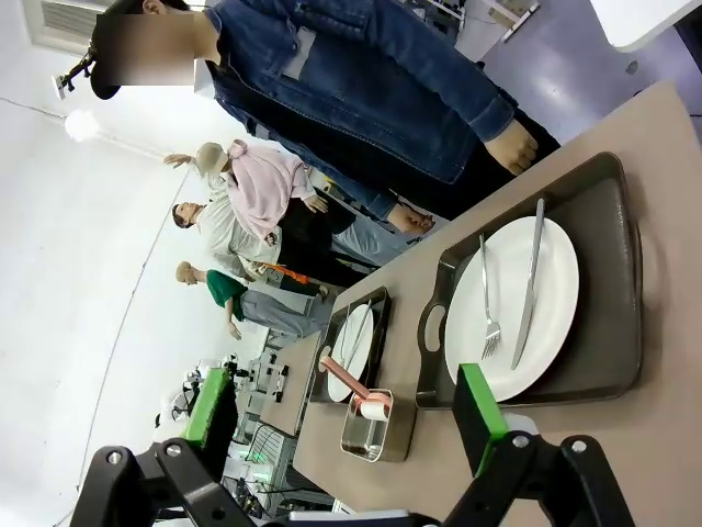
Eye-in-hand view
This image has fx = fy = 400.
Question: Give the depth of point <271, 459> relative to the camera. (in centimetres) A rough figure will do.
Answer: 214 centimetres from the camera.

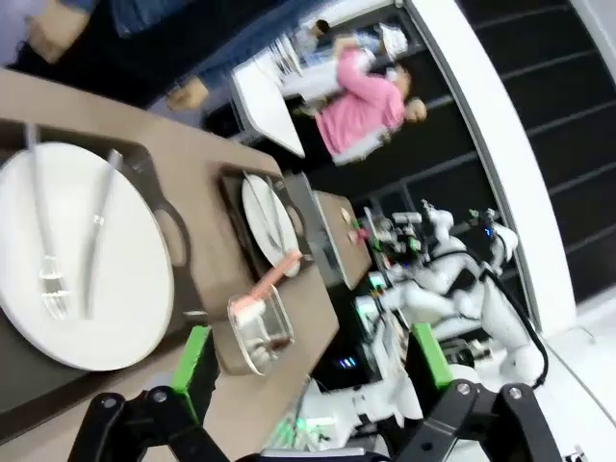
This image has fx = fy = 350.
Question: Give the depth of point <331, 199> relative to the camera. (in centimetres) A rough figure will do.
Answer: 236 centimetres from the camera.

